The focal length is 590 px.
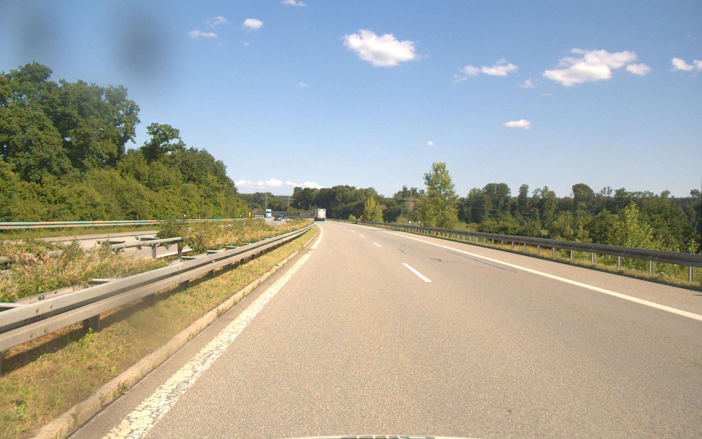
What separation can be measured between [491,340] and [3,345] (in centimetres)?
527

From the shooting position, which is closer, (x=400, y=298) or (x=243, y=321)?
(x=243, y=321)

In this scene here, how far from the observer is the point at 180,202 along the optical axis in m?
70.1

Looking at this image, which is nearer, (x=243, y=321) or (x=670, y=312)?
(x=243, y=321)

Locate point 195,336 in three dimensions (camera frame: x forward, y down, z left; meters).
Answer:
(7.40, 1.44, 2.02)

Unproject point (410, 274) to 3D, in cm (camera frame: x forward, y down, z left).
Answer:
(1591, 151, -145)

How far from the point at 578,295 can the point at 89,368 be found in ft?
31.3

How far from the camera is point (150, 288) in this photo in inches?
294

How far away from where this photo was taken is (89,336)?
6406mm

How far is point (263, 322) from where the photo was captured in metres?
8.58

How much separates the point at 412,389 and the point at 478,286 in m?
8.17

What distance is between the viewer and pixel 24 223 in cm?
2910

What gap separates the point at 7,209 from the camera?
32.2 metres

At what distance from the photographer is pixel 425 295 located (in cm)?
1165

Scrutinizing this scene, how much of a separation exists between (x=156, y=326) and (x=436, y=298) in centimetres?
560

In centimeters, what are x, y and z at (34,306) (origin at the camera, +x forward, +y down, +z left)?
(465, 68, 254)

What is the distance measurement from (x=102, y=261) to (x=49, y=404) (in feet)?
12.2

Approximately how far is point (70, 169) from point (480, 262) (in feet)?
215

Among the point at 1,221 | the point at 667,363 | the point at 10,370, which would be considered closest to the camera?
the point at 10,370

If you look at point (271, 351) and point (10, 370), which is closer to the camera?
point (10, 370)

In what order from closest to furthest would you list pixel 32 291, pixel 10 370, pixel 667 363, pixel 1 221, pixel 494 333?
pixel 10 370
pixel 32 291
pixel 667 363
pixel 494 333
pixel 1 221

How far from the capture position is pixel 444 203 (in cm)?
7006

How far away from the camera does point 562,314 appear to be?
954 centimetres
